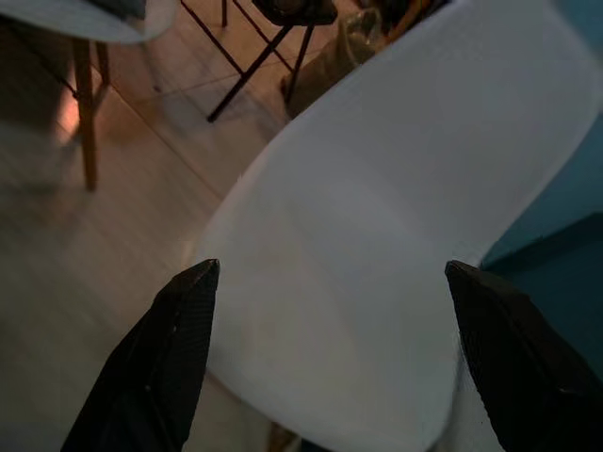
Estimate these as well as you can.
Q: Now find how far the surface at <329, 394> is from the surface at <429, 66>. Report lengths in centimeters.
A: 46.8 cm
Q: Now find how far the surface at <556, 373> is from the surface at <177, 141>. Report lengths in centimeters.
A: 114.7 cm
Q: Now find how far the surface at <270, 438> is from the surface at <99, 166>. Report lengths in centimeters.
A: 75.4 cm
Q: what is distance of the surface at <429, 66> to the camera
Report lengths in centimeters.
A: 54.6 cm
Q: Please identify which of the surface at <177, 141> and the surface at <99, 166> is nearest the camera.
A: the surface at <99, 166>
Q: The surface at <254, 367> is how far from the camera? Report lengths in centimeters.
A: 43.5 cm
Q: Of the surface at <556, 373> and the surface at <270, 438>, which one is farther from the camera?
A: the surface at <270, 438>
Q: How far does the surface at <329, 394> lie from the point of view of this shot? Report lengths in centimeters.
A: 46.9 cm
